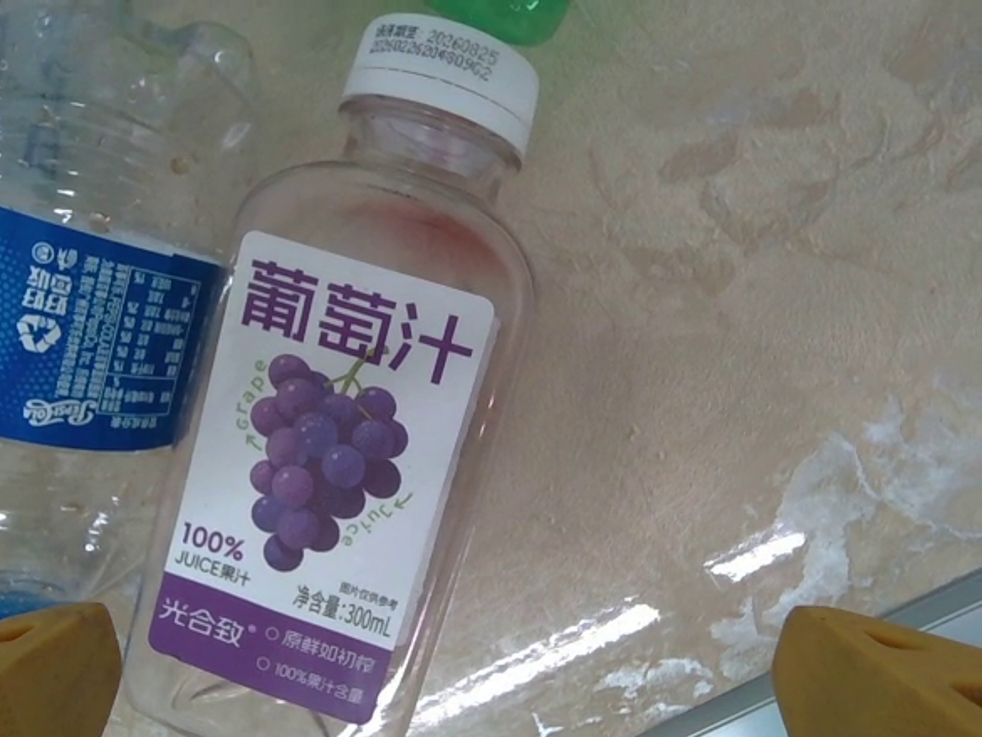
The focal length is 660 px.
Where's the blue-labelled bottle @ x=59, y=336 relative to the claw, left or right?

left

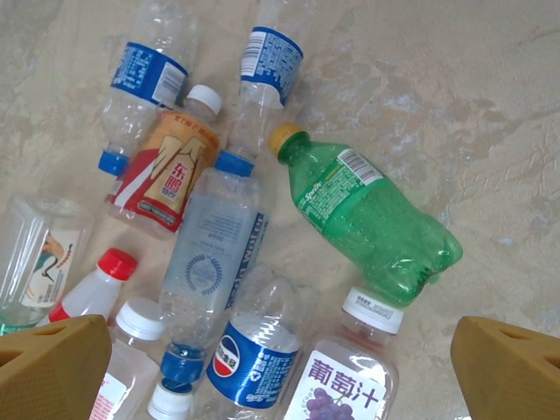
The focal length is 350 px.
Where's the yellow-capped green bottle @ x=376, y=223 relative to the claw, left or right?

right

